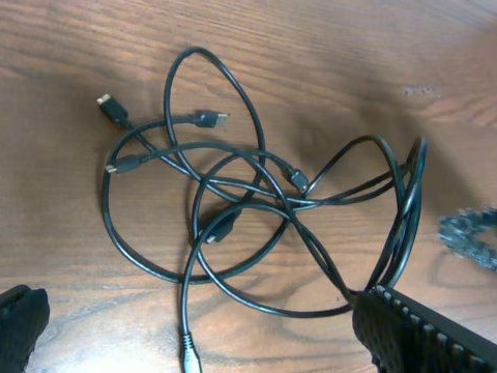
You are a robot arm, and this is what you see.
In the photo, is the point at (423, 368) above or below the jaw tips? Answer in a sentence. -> In the photo, the point at (423, 368) is below the jaw tips.
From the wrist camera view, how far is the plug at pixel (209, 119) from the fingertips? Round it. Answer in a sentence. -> The separation between the fingertips and the plug at pixel (209, 119) measures 10in.
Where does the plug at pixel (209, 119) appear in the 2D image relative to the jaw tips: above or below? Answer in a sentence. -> In the 2D image, the plug at pixel (209, 119) is above the jaw tips.
